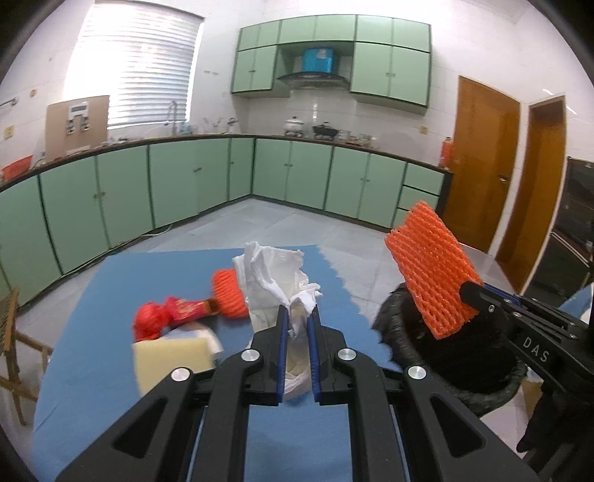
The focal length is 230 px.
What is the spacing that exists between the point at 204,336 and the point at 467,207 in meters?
2.819

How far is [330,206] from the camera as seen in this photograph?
2.286 meters

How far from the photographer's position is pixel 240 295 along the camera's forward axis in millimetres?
347

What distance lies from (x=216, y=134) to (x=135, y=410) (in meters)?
2.226

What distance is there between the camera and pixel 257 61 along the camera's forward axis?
196.0 cm

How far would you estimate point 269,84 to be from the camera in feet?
6.742

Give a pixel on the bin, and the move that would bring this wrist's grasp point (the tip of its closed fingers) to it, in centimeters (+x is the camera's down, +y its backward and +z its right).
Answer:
[446, 356], offset (24.0, -33.2, 39.2)

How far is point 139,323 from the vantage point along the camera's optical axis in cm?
22.2

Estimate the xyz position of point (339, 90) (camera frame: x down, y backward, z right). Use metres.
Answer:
(-1.902, -2.148, 0.491)

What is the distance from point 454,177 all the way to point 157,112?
317.7cm

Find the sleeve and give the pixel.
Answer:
(431, 274)

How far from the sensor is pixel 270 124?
2.665 m

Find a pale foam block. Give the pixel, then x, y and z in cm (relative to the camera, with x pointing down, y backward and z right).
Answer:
(167, 360), at (11.2, -19.0, -13.5)

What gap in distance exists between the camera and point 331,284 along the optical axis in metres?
0.453

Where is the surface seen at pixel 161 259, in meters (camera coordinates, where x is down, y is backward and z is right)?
(0.016, -0.464, -0.317)

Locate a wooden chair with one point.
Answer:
[11,334]

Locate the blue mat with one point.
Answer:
[93,297]

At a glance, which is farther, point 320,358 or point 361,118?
point 361,118

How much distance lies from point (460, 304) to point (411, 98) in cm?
224.1

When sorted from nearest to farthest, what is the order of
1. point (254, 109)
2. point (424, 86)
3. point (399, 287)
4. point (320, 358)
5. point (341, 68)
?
point (320, 358), point (399, 287), point (424, 86), point (341, 68), point (254, 109)

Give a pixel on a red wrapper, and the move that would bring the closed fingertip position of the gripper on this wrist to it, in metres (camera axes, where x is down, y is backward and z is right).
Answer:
(165, 317), offset (0.050, -0.123, -0.172)

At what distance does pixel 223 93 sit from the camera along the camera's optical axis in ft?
7.151

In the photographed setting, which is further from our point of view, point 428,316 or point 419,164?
point 419,164
